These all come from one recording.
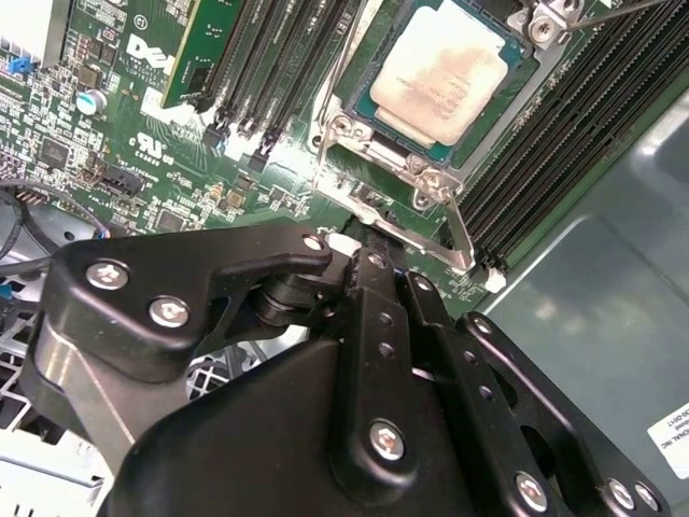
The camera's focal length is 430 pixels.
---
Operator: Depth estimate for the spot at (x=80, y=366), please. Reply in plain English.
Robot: Somewhere near 65 millimeters.
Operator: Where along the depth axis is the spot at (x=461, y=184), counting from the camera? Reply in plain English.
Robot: 194 millimeters or so.
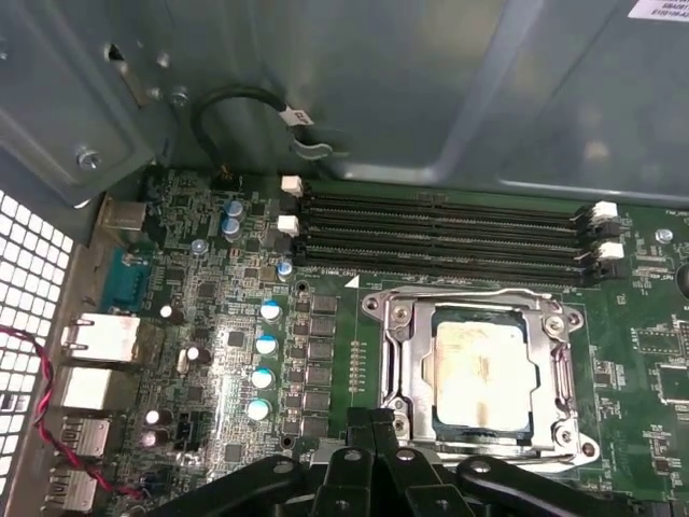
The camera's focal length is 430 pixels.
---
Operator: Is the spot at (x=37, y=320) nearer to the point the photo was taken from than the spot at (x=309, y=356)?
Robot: yes
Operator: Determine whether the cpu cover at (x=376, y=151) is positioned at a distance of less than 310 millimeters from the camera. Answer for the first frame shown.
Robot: yes
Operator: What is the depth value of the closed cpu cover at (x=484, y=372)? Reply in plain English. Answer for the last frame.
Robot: Around 180 millimeters.
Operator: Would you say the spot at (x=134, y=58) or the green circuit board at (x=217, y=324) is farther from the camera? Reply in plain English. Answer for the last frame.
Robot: I think the green circuit board at (x=217, y=324).
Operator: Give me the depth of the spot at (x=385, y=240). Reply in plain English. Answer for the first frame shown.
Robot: It's about 151 millimeters away.
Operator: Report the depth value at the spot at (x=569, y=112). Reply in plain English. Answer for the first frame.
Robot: I'd estimate 176 millimeters.
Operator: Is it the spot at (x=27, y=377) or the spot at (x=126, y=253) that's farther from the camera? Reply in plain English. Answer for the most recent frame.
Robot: The spot at (x=126, y=253), it's more distant.
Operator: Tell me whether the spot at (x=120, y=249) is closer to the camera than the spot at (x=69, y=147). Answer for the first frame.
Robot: yes
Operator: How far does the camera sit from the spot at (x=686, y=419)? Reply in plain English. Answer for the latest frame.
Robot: Roughly 185 millimeters.
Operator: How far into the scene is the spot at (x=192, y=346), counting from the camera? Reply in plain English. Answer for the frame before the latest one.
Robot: Looks like 68 millimeters.
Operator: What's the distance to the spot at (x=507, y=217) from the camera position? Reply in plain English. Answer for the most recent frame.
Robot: Around 210 millimeters.
